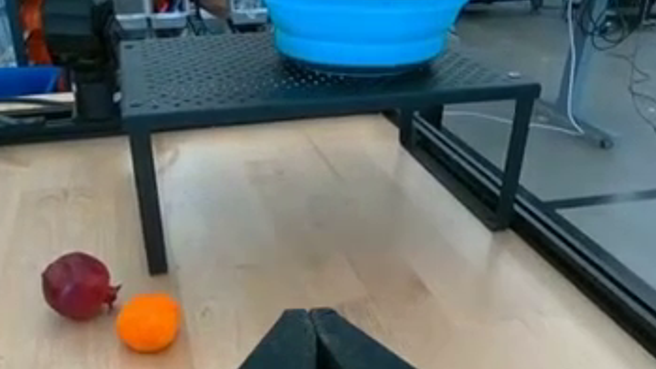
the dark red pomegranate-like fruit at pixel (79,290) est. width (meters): 0.048
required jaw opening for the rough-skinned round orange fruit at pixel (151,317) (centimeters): 4.1
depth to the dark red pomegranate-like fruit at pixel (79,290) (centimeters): 42.5
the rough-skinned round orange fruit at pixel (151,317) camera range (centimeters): 40.6
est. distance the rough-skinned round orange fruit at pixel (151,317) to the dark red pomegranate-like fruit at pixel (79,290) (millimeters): 58
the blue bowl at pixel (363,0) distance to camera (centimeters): 43.0
